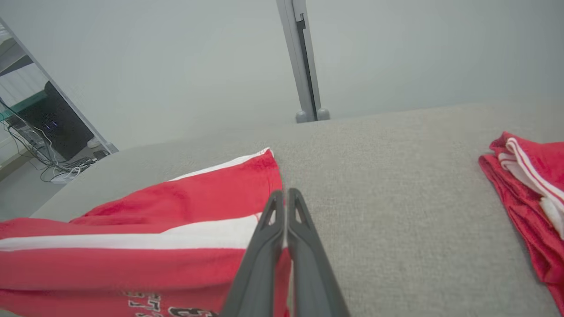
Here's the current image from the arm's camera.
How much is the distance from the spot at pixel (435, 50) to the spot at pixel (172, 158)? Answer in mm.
About 685 mm

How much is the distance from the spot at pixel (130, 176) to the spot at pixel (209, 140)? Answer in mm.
About 168 mm

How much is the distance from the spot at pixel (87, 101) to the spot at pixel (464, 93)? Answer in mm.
About 1380 mm

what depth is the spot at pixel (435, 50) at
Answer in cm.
About 53.9 cm

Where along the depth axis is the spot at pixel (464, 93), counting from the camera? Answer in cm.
About 58.9 cm

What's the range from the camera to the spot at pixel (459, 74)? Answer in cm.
About 56.0 cm

